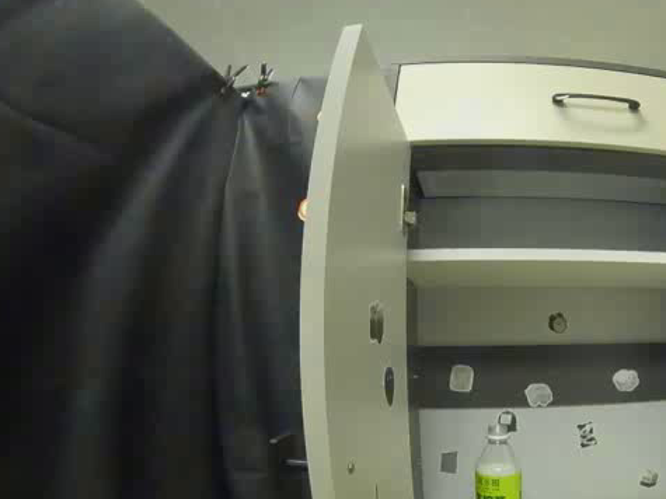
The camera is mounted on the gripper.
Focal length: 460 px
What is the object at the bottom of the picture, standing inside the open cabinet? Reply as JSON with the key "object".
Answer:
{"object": "bottle"}
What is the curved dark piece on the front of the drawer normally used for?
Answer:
Pulling the drawer open
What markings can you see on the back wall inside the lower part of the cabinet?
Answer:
Scattered small grey and white patches
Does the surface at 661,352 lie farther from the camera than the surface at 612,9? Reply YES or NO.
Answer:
NO
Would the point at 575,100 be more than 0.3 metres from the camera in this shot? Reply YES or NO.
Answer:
YES
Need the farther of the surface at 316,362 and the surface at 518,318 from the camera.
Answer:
the surface at 518,318
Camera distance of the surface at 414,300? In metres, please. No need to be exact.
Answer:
0.69 metres
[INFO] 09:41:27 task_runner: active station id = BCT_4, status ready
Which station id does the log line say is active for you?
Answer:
The active station id is BCT_4.
